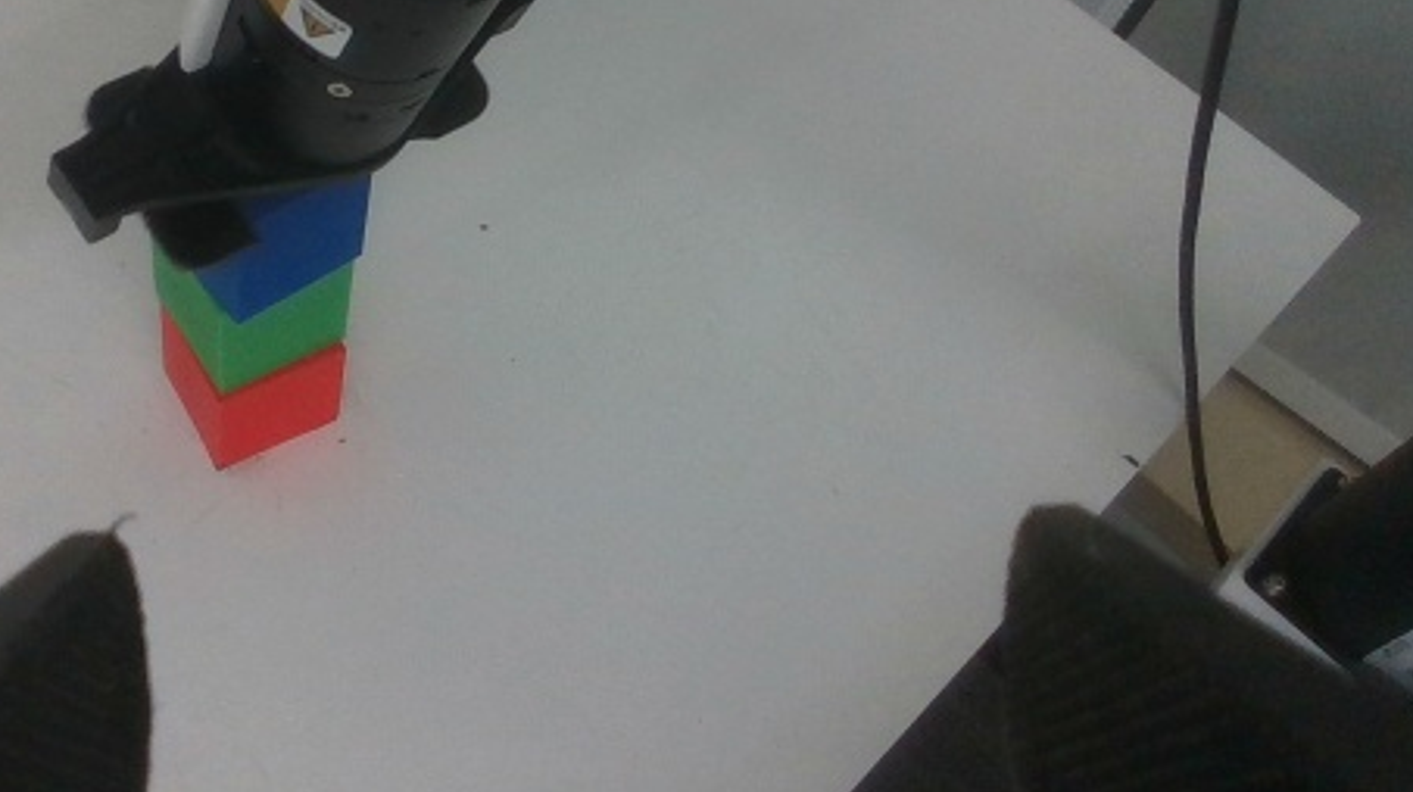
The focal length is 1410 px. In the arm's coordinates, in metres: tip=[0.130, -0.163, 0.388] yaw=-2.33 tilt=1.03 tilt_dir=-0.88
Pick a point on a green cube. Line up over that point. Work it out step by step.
Green cube: at (241, 319)
Going straight down, the gripper lands: below the picture
Error right in the picture ≈ -0.048 m
Error up in the picture ≈ 0.208 m
Picture right, in the arm's axes = (cos(yaw), sin(yaw)) = (cos(-2.33), sin(-2.33)) = (-0.688, -0.725)
Picture up, in the arm's axes = (-sin(yaw), cos(yaw)) = (0.725, -0.688)
Move = error right × picture right + error up × picture up = -0.048 × (-0.688, -0.725) + 0.208 × (0.725, -0.688) = (0.184, -0.108) m
New position = tip + move = (0.130, -0.163) + (0.184, -0.108) = (0.314, -0.271) m
Distance to move = √(0.184² + (-0.108)²) = 0.213 m
Already lined up (within 0.02 m)? 0.213 ≥ 0.02, so no
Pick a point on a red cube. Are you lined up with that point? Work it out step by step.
Red cube: at (263, 394)
Going straight down, the gripper lands: below the picture
Error right in the picture ≈ -0.041 m
Error up in the picture ≈ 0.213 m
Picture right, in the arm's axes = (cos(yaw), sin(yaw)) = (cos(-2.33), sin(-2.33)) = (-0.688, -0.725)
Picture up, in the arm's axes = (-sin(yaw), cos(yaw)) = (0.725, -0.688)
Move = error right × picture right + error up × picture up = -0.041 × (-0.688, -0.725) + 0.213 × (0.725, -0.688) = (0.183, -0.117) m
New position = tip + move = (0.130, -0.163) + (0.183, -0.117) = (0.313, -0.280) m
Distance to move = √(0.183² + (-0.117)²) = 0.217 m
Lined up (within 0.02 m)? 0.217 ≥ 0.02, so no
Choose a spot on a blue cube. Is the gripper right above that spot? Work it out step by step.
Blue cube: at (294, 241)
Going straight down, the gripper lands: below the picture
Error right in the picture ≈ -0.033 m
Error up in the picture ≈ 0.217 m
Picture right, in the arm's axes = (cos(yaw), sin(yaw)) = (cos(-2.33), sin(-2.33)) = (-0.688, -0.725)
Picture up, in the arm's axes = (-sin(yaw), cos(yaw)) = (0.725, -0.688)
Move = error right × picture right + error up × picture up = -0.033 × (-0.688, -0.725) + 0.217 × (0.725, -0.688) = (0.180, -0.125) m
New position = tip + move = (0.130, -0.163) + (0.180, -0.125) = (0.310, -0.288) m
Distance to move = √(0.180² + (-0.125)²) = 0.219 m
Lined up (within 0.02 m)? 0.219 ≥ 0.02, so no
